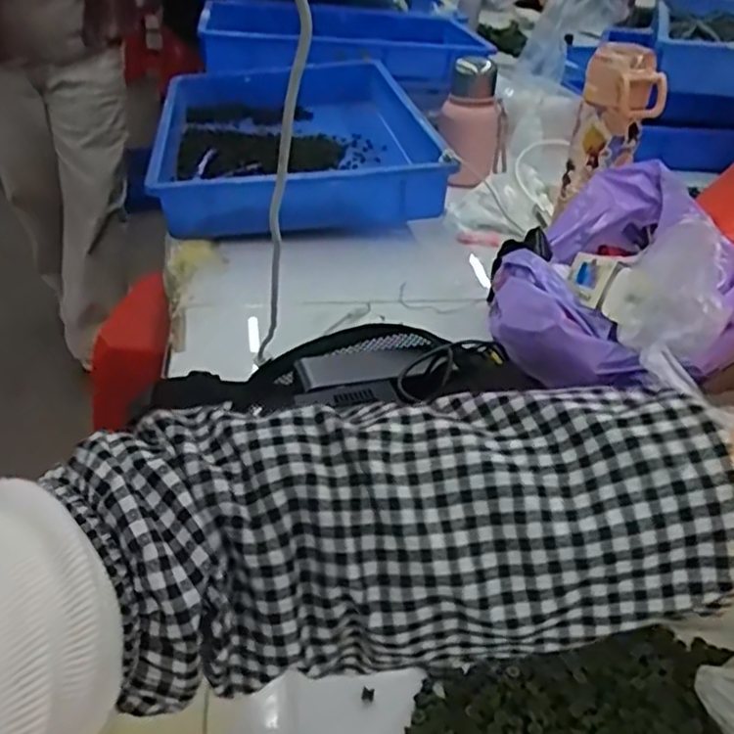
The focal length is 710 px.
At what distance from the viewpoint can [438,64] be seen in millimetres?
1294

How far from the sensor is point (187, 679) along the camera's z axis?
26.3cm

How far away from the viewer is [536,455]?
28.5 centimetres

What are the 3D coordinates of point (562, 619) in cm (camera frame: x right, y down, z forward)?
(7.5, 9.7, 27.3)

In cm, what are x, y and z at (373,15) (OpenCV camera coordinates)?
(1.4, -78.4, 158.0)

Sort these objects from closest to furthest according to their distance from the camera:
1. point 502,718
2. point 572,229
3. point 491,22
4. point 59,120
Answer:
point 502,718 < point 572,229 < point 59,120 < point 491,22

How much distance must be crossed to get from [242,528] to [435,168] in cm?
65.4

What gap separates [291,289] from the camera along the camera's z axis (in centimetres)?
94.0

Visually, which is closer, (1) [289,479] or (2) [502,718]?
(1) [289,479]

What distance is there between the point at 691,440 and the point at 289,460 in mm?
154

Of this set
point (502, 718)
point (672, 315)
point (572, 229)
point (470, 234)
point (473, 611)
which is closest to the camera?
point (473, 611)

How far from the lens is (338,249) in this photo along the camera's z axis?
918mm

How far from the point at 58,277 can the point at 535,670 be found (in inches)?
67.39

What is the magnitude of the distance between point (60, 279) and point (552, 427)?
175.7cm

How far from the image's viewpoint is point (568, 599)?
0.880ft

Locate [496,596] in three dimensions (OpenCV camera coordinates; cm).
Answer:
(5.0, 8.8, 27.2)

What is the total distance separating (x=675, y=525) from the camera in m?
0.258

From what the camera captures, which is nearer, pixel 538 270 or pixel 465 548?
pixel 465 548

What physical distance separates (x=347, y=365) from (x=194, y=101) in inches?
29.52

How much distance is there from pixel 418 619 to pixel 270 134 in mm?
992

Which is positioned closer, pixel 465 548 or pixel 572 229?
pixel 465 548

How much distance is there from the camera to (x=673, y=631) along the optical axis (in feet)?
1.418

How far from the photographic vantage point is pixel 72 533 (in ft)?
0.811
